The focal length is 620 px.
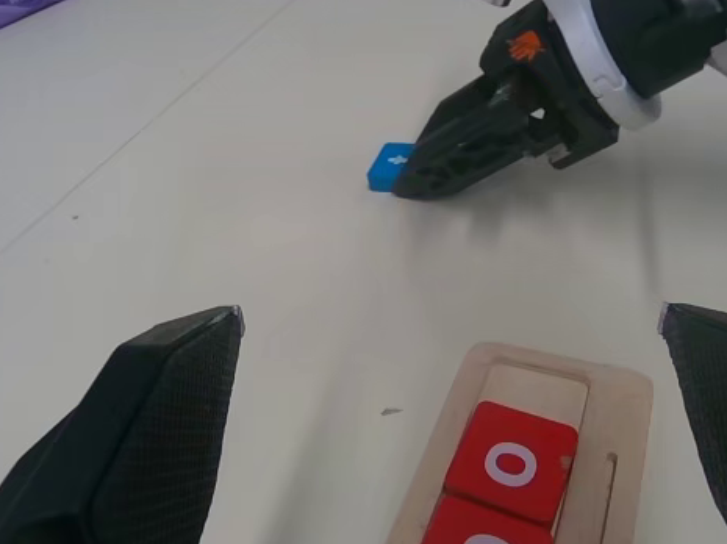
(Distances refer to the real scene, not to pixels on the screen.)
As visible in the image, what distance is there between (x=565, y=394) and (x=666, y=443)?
3.2cm

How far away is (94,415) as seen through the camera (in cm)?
6.9

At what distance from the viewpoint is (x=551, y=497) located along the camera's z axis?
159mm

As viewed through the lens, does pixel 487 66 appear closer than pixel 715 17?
No

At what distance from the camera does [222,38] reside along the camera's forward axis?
49.1 centimetres

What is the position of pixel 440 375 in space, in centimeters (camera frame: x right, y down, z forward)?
(2.6, 3.5, 20.8)

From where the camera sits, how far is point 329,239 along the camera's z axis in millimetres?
273

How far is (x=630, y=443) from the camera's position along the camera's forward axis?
17.3 cm

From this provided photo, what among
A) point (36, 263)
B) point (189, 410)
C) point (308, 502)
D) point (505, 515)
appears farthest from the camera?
point (36, 263)

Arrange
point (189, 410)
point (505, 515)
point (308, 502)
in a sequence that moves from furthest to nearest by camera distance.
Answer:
point (308, 502)
point (505, 515)
point (189, 410)

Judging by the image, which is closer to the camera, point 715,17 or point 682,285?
point 715,17

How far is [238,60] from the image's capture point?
45.3cm

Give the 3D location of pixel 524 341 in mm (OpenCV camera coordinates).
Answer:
(56, 24, 212)

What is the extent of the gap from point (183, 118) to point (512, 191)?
22.3cm

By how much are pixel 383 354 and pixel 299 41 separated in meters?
0.319

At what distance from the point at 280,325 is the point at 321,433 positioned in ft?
0.176

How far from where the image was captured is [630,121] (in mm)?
215

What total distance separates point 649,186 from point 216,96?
279mm

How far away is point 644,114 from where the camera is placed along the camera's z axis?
21.3 cm

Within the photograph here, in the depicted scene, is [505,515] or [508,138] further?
[508,138]

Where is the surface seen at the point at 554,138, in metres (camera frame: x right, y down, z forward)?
(0.074, -0.052, 0.234)

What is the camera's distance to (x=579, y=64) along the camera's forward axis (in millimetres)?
206

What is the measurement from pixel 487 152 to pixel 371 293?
0.247ft
